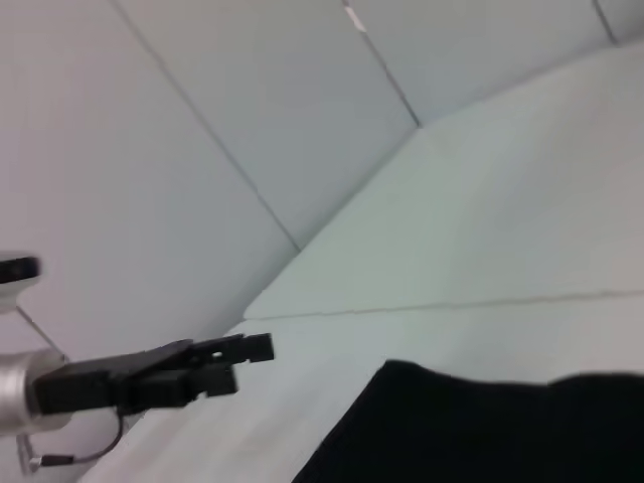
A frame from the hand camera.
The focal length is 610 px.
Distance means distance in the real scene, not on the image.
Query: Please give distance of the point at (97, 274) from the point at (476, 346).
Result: Straight line: 579mm.
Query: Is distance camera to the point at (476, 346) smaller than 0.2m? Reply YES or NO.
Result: NO
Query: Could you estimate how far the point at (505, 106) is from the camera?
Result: Its depth is about 995mm.
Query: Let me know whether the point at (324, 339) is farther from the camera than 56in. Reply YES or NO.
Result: NO
